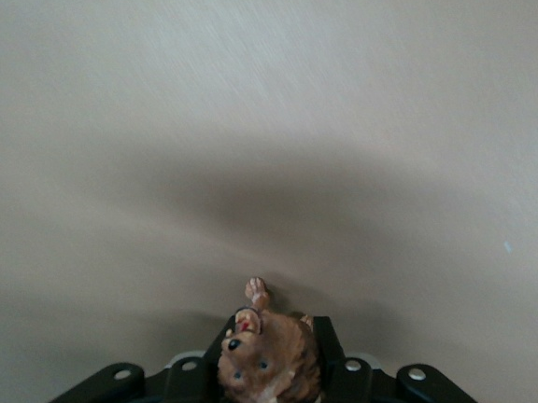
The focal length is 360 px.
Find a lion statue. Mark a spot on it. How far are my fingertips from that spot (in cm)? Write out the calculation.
Where the fingertips would meet: pixel (279, 337), depth: about 16.4 cm
Lion statue: pixel (272, 359), depth: about 10.7 cm
Forward = object depth - fingertip depth = 10.7 - 16.4 = -5.7 cm
Right of the fingertips: about 0.2 cm
Down from the fingertips: about -1.5 cm
Distance = sqrt(forward^2 + right^2 + down^2) = sqrt((-5.7)^2 + 0.2^2 + (-1.5)^2) = 5.9 cm
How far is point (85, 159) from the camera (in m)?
0.153
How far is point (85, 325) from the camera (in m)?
0.170
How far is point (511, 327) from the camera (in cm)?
18.4
